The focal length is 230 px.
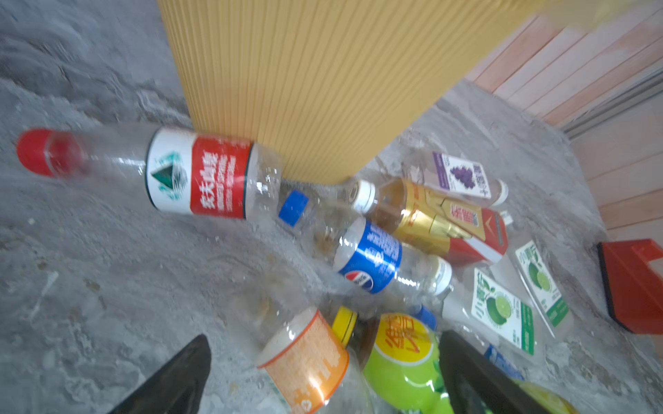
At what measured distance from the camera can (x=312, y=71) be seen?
0.134 m

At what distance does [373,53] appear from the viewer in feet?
0.403

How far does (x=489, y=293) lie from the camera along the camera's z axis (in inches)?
10.30

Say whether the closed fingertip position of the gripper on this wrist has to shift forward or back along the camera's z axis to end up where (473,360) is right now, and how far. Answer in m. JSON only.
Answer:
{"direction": "back", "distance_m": 0.019}

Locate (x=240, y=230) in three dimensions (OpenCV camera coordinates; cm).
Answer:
(-8.1, 1.6, 22.4)

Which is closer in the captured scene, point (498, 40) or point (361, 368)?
point (498, 40)

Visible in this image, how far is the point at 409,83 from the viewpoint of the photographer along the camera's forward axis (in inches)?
5.61

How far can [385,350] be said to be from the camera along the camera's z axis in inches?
7.09

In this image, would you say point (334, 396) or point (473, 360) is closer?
point (473, 360)

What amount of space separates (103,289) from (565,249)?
65.6 cm

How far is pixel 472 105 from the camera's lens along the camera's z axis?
475mm

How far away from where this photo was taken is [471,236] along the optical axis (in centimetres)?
24.7

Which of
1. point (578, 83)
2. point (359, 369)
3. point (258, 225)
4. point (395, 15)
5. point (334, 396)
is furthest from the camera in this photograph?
point (578, 83)

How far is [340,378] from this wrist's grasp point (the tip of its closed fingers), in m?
0.086

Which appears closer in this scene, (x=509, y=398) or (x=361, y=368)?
(x=509, y=398)

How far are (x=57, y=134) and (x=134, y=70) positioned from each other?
0.362 ft

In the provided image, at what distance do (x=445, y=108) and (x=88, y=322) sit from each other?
54.2cm

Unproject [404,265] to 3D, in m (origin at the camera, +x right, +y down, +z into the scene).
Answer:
(0.071, 0.043, 0.207)

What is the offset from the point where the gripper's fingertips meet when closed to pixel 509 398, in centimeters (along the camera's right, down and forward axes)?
(5.0, -0.5, -3.3)

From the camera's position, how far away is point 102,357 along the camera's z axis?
0.531 ft

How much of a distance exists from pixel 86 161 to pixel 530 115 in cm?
80.5

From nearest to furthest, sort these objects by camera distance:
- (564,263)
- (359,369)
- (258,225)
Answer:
1. (359,369)
2. (258,225)
3. (564,263)

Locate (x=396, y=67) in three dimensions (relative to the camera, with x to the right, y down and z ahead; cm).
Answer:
(4.1, -7.7, 13.1)

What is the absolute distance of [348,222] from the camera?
0.685ft

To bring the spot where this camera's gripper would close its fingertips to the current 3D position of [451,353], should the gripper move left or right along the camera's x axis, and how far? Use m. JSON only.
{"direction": "right", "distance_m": 0.048}

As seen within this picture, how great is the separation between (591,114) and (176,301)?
94.9 cm

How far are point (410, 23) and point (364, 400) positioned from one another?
21.5 centimetres
